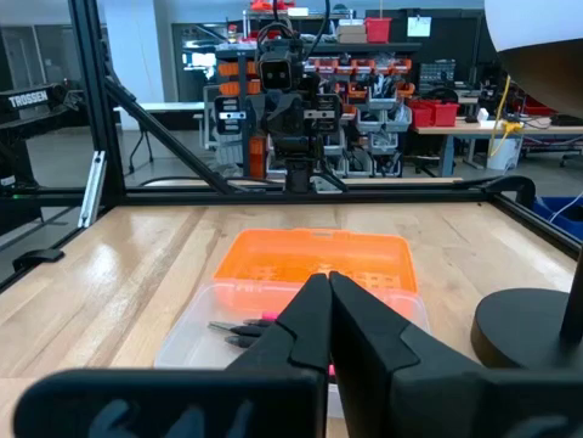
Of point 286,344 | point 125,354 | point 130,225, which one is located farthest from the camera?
point 130,225

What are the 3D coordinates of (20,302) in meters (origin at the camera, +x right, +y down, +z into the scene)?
(-0.308, 0.094, 0.437)

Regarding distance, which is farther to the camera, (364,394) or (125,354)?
(125,354)

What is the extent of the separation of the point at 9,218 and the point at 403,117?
2.694 meters

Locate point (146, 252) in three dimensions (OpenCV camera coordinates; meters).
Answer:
(-0.208, 0.048, 0.558)

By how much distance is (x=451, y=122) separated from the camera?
7.645ft

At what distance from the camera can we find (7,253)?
248.8cm

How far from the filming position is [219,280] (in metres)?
0.411

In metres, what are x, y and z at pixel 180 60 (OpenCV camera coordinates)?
(-1.225, -1.746, 4.288)

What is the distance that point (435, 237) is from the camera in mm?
597

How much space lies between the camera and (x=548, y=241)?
1.885 ft

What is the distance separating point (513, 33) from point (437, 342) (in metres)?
0.265

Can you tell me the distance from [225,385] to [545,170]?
14.087ft

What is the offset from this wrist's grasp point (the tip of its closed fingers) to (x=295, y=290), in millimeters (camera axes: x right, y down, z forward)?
(-5, 53, 285)

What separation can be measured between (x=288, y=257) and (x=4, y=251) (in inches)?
108.36

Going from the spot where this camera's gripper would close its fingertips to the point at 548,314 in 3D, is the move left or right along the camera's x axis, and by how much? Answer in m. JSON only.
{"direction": "right", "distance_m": 0.226}

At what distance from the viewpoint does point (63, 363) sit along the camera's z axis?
0.343 metres

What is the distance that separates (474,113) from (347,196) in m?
2.135

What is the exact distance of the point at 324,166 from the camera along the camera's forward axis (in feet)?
2.519

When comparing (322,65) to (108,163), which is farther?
(322,65)

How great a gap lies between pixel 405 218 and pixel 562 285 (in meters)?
0.264

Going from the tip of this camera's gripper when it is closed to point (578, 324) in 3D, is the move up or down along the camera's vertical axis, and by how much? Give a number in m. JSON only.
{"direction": "down", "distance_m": 0.068}

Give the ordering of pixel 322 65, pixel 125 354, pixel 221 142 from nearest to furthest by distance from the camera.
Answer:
pixel 125 354
pixel 322 65
pixel 221 142

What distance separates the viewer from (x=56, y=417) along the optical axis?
35 mm

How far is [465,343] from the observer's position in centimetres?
36.3

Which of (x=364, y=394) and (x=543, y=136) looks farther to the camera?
(x=543, y=136)

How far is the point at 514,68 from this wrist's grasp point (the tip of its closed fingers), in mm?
255
